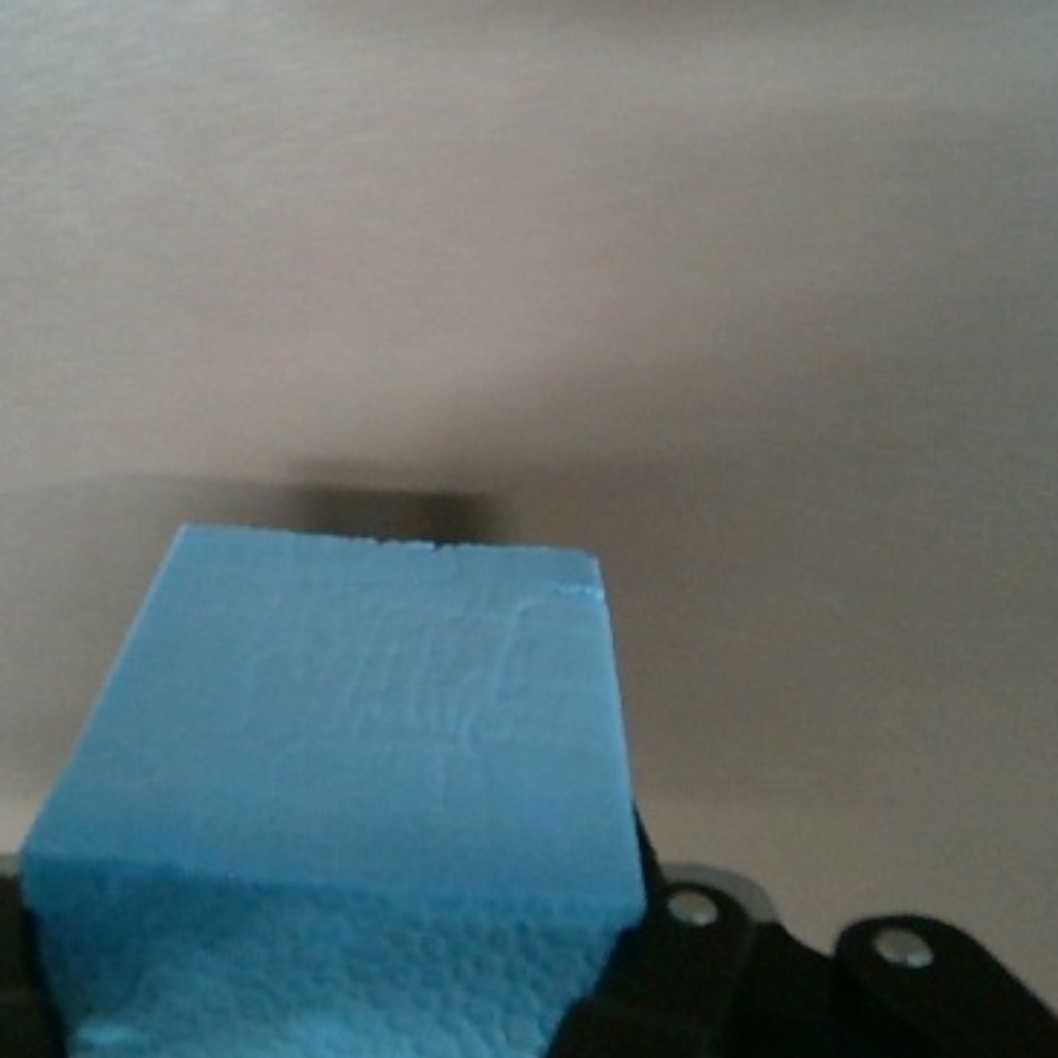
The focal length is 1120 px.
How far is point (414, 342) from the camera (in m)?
0.167
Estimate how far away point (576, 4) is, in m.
0.147
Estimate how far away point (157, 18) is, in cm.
15.2
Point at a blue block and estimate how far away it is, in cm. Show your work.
Pixel: (330, 862)
Edge pixels: (41, 813), (631, 813)
Apparent span = 631 - 41 = 590 px
Actual span ≈ 5.9 cm
Distance = focal length * actual span / apparent span = 1120 * 5.9 / 590 = 11.2 cm
